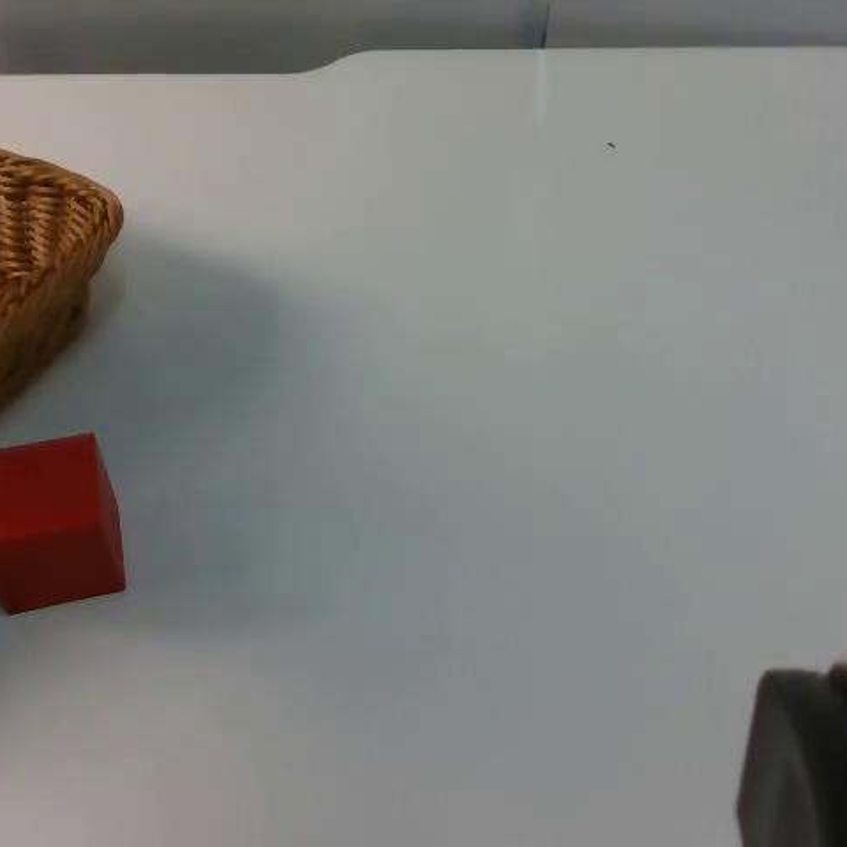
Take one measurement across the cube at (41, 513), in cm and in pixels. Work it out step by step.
True size ≈ 6.8 cm
Edge pixels: (28, 443), (60, 604)
Apparent size = √((60 − 28)² + (604 − 443)²) = 164 px
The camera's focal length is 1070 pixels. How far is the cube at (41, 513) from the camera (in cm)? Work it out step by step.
Depth = focal length × true size / apparent size = 1070 × 6.8 / 164 = 44.4 cm
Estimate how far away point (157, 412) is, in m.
0.523
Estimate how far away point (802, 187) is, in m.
0.639
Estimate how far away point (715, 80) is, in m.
0.717
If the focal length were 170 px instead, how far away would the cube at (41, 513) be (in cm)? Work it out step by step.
Depth = focal length × true size / apparent size = 170 × 6.8 / 164 = 7.0 cm
